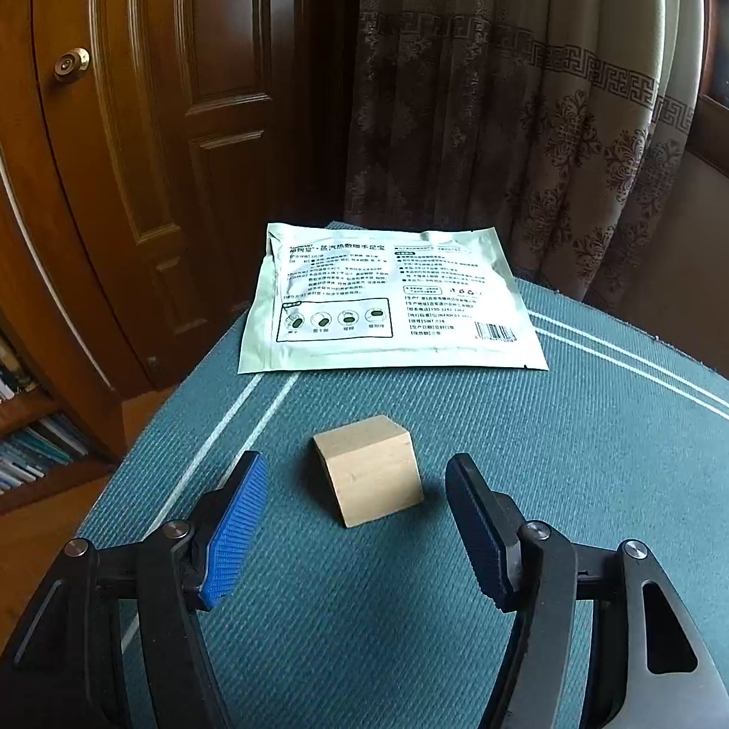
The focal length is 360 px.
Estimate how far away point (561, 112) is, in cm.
36.4
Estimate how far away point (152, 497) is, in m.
0.115
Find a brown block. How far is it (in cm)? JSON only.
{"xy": [368, 457], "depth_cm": 11.5}
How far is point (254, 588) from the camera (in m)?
0.099
